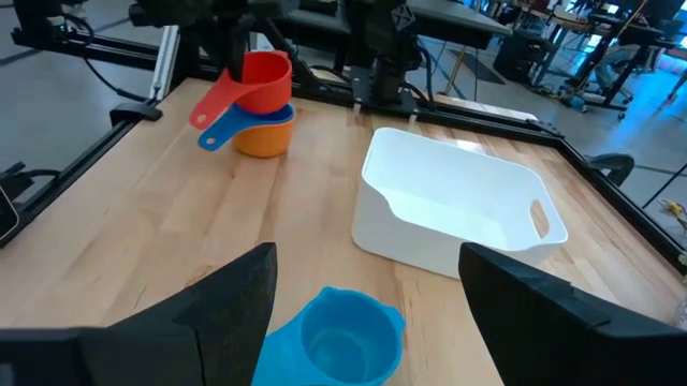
Trimming the picture strip by strip from its top, does the light blue cup near x=344, y=338 survive longer than the orange cup near x=267, y=137?
(1) no (2) yes
(2) yes
If they were exactly equal in size, which would fill more of the frame: the light blue cup near x=344, y=338 or the orange cup near x=267, y=137?
(1) the light blue cup (2) the orange cup
(1) the light blue cup
Applying a synthetic depth-of-field filter focused right near the lens, which would lose more detail, the light blue cup near x=344, y=338 or the orange cup near x=267, y=137?
(1) the light blue cup (2) the orange cup
(2) the orange cup
